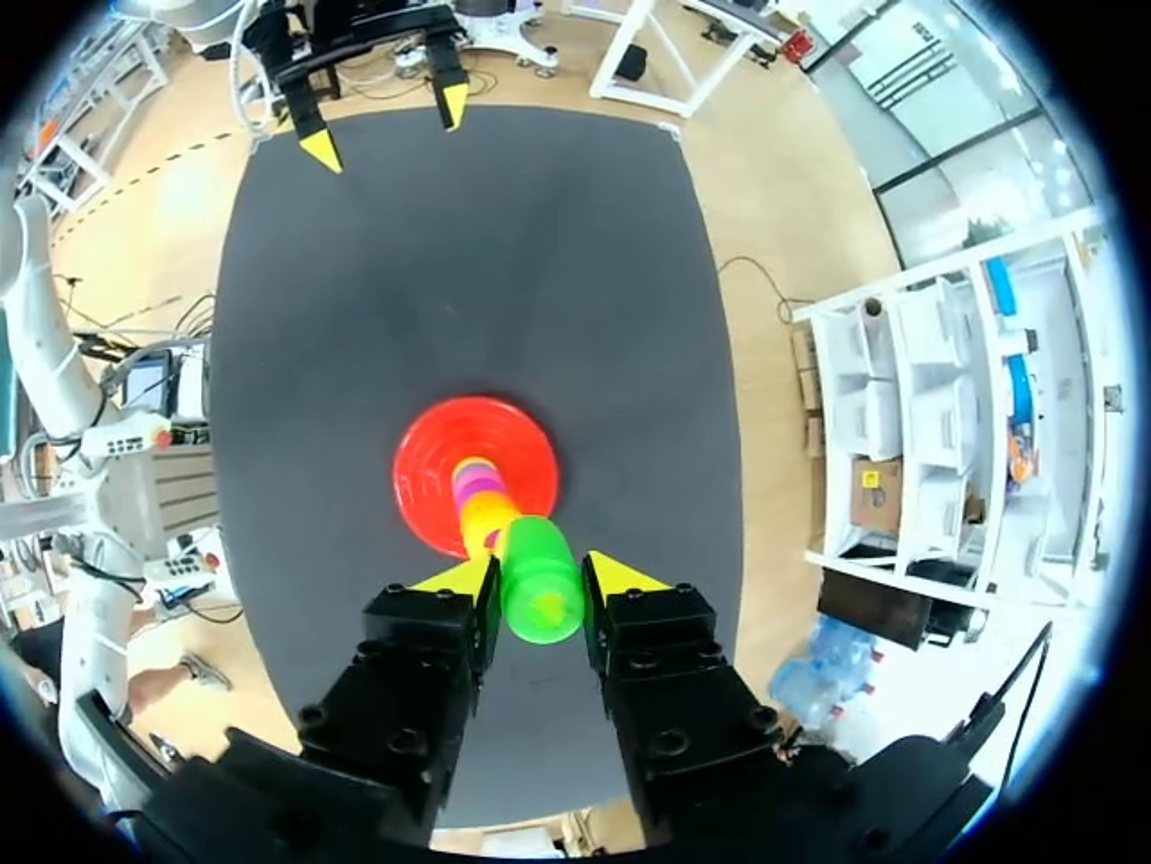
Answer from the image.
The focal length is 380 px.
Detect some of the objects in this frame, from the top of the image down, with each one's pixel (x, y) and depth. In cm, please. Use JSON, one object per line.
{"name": "white plastic bin", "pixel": [860, 344], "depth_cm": 112.0}
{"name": "cardboard box", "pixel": [803, 346], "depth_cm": 135.4}
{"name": "cardboard box", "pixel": [810, 391], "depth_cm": 135.3}
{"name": "white plastic bin", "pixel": [867, 423], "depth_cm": 109.9}
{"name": "cardboard box", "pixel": [815, 423], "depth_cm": 135.4}
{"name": "red plate", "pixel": [445, 434], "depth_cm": 36.6}

